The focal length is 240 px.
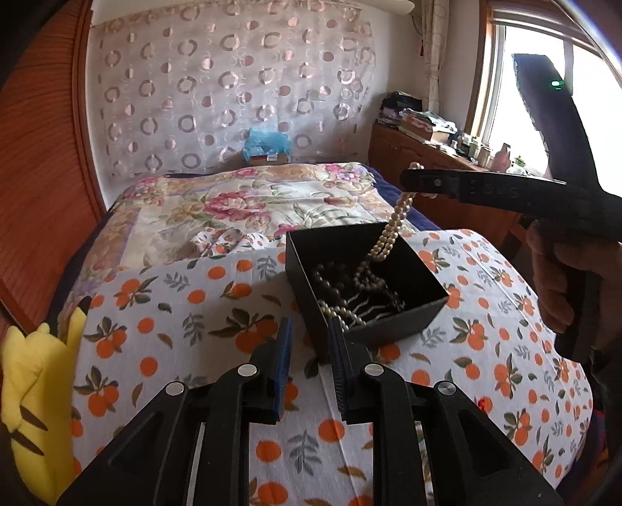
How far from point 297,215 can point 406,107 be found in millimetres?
1574

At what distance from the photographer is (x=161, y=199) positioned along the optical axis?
0.95 m

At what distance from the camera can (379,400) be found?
0.208 ft

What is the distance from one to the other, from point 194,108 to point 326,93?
1.06m

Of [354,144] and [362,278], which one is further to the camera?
[354,144]

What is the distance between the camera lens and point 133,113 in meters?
1.18

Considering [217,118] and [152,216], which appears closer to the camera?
[152,216]

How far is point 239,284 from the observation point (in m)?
0.26

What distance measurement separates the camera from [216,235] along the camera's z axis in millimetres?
751

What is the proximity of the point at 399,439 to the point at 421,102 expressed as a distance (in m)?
2.36

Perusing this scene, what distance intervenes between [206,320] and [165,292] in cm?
7.0

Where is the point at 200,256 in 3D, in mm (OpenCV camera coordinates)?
(-325, -26, 655)

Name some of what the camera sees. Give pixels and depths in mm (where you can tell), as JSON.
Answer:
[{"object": "pearl necklace", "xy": [392, 229]}, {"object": "yellow plush toy", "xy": [35, 393]}, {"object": "black box", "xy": [412, 315], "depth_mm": 189}, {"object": "orange-print cloth", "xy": [194, 303], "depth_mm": 236}]

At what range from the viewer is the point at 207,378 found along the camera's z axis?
0.18 meters

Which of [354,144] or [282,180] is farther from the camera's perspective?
[354,144]

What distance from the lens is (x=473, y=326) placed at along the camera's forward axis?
244 mm

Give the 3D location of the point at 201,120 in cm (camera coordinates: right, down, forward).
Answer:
(-84.0, -111.4, 146.7)

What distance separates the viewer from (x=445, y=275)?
12.20 inches
